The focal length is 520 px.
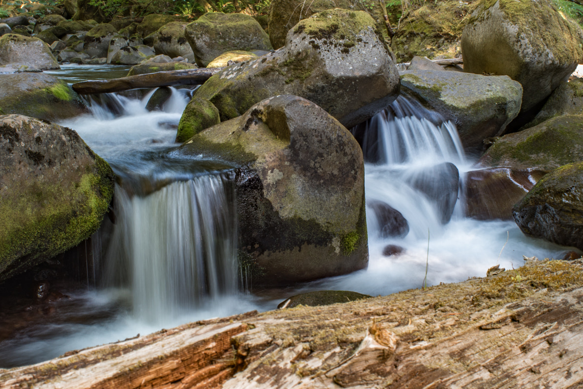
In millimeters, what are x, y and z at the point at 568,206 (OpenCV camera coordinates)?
(2605, 110, 4900)

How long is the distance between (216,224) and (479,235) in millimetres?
2937

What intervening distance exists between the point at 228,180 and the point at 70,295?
150 centimetres

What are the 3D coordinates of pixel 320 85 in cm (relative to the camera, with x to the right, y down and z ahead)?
(33, -124, 581)

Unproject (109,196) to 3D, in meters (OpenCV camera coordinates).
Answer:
(-1.41, 0.01, 4.01)

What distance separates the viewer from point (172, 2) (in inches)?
672

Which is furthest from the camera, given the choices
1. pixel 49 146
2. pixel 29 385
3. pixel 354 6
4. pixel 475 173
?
pixel 354 6

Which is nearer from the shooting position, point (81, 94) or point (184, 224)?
point (184, 224)

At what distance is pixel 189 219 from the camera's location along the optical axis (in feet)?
13.7

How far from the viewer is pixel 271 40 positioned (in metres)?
11.4

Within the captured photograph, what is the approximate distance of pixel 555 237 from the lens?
504 centimetres

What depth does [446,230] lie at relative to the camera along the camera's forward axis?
5.65 metres

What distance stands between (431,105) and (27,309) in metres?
5.64

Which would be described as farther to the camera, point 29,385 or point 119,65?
point 119,65

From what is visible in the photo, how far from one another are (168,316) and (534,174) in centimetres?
464

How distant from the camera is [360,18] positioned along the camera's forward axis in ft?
19.6

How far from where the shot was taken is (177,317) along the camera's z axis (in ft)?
13.4

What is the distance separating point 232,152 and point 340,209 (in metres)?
1.06

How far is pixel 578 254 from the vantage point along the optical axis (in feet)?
15.9

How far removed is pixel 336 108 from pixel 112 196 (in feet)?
9.59

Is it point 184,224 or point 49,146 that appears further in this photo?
point 184,224

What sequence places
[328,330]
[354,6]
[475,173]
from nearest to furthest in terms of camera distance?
[328,330] < [475,173] < [354,6]

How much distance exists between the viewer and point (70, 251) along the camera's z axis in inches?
160
